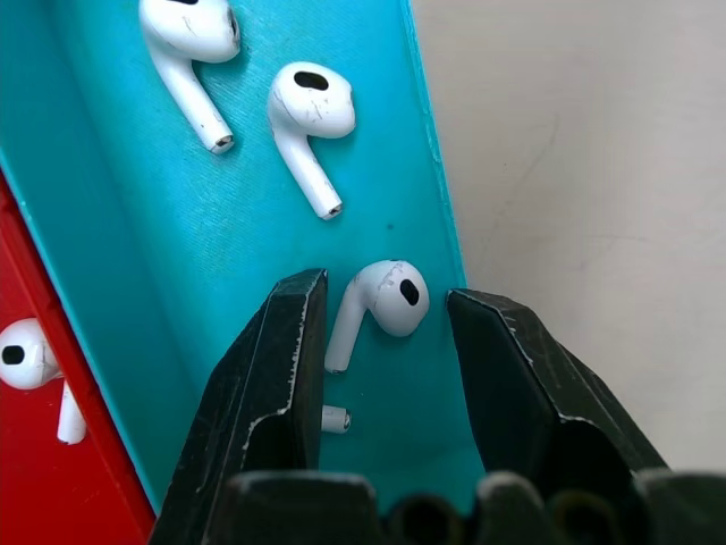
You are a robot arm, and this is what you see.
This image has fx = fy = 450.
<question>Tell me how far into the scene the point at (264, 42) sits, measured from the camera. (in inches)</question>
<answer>3.7 inches</answer>
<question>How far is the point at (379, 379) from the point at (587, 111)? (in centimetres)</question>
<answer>8.1 centimetres</answer>
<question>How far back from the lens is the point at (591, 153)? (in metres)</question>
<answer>0.108 metres</answer>
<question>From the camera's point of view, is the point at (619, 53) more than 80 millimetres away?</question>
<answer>Yes</answer>
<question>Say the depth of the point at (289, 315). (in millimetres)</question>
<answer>80 millimetres</answer>
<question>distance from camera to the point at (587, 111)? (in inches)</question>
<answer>4.2 inches</answer>
